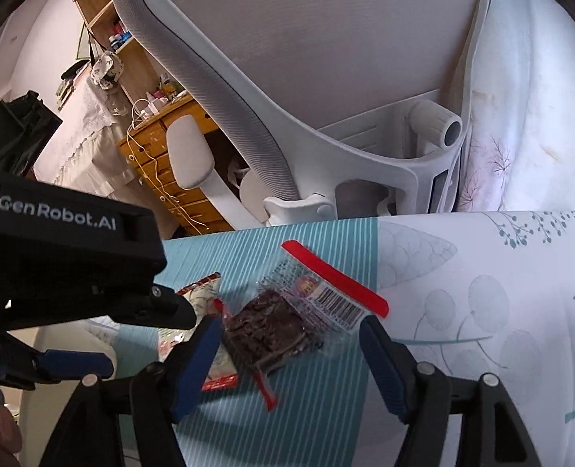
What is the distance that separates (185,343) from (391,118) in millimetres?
325

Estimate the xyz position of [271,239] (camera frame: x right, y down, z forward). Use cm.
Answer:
(-1.3, 0.5, 19.7)

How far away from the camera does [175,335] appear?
0.143 metres

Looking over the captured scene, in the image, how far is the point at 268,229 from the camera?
0.207 metres

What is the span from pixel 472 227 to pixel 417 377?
128 millimetres

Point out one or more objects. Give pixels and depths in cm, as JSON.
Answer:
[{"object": "white chair", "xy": [329, 98], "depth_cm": 23.0}]

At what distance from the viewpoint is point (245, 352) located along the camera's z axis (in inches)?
4.82

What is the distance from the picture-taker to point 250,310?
0.139 meters

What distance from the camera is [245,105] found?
0.649 ft

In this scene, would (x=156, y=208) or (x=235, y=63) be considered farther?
(x=156, y=208)

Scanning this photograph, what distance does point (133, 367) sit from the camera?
0.154 m

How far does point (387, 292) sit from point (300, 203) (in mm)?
185

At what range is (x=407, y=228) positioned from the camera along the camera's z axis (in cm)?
15.8

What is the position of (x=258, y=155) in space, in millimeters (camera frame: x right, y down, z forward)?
(-32, -89, 268)

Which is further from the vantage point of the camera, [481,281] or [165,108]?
[165,108]

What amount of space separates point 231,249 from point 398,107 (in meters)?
0.266

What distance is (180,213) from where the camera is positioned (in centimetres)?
125.1

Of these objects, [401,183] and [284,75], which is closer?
[284,75]
